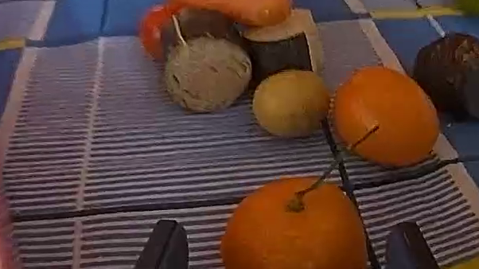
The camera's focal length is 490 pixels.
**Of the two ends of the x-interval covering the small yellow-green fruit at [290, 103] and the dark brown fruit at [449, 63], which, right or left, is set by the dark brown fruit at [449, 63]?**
right

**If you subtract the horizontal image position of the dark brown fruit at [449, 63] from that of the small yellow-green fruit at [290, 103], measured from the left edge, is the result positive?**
no

